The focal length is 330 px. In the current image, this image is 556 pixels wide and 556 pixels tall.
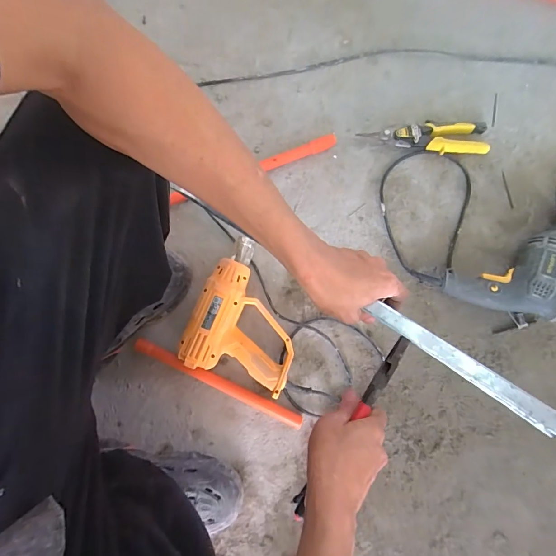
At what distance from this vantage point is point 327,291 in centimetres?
31.2

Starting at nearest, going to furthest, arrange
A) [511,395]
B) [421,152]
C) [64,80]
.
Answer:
[64,80], [511,395], [421,152]

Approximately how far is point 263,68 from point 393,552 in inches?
37.10

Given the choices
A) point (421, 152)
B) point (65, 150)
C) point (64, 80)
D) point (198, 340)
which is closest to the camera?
point (64, 80)

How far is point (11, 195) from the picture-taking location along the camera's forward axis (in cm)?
26.1

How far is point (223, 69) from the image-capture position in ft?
2.363

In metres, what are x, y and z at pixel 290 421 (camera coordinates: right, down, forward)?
(0.022, 0.247, 0.570)

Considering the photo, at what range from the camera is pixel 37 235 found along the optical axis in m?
0.261

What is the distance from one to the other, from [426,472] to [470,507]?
0.086 m

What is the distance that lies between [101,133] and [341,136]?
53.9cm

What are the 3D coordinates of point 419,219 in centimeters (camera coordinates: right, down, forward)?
(27.3, -11.3, 64.3)

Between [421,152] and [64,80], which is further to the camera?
[421,152]

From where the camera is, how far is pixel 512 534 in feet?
1.772

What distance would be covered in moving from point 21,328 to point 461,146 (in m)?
0.749

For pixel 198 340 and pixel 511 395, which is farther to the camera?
pixel 198 340

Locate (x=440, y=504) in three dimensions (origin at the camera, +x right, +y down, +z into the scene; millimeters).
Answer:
(272, 378, 556)

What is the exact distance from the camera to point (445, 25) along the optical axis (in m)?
0.736

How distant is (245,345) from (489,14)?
2.852ft

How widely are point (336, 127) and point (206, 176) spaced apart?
51.5 cm

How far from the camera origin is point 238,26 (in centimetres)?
75.7

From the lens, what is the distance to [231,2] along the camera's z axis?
772 mm

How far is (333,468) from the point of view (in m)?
0.284
